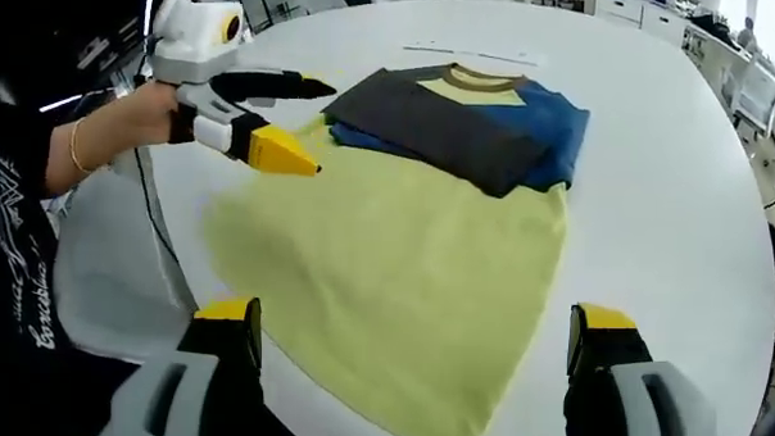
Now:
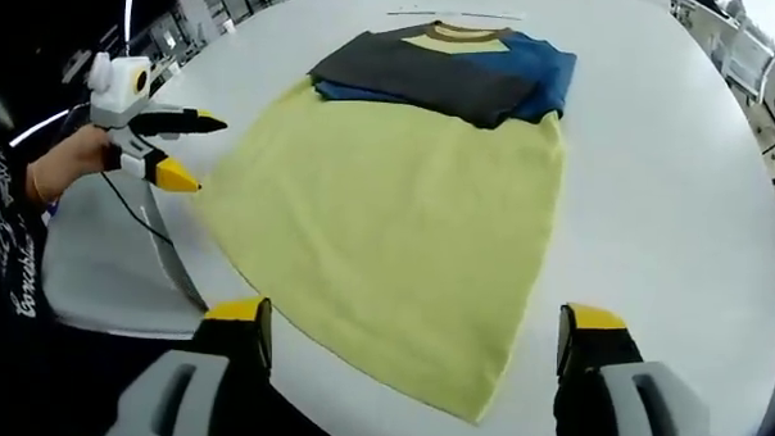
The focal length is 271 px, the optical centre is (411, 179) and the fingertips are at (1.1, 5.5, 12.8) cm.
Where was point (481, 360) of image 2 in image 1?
[467, 414]
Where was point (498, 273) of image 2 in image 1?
[491, 342]
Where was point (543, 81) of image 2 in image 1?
[555, 145]
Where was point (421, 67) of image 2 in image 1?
[434, 118]
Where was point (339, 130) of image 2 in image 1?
[350, 181]
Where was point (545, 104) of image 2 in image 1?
[555, 172]
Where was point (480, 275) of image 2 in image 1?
[475, 342]
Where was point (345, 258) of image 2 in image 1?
[350, 312]
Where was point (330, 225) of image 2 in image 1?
[337, 279]
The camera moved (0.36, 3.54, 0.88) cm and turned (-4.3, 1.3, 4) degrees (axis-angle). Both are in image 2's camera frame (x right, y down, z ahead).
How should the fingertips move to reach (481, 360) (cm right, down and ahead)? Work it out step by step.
Same point in image 1: (467, 414)
Lens distortion: too large to triangulate
Depth ≈ 11.7 cm
Right of the camera ≈ 3.7 cm
Down from the camera ≈ 9.7 cm
Offset = (right, down, depth) - fingertips = (3.7, 9.7, 11.7) - (1.1, 5.5, 12.8) = (2.6, 4.2, -1.1) cm
Is that point where the fingertips would close? no
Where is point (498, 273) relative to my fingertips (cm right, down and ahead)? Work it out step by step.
Same point in image 1: (491, 342)
Lens distortion: too large to triangulate
Depth ≈ 14.7 cm
Right of the camera ≈ 5.1 cm
Down from the camera ≈ 5.6 cm
Offset = (right, down, depth) - fingertips = (5.1, 5.6, 14.7) - (1.1, 5.5, 12.8) = (4.0, 0.1, 1.9) cm
Is that point where the fingertips would close? no
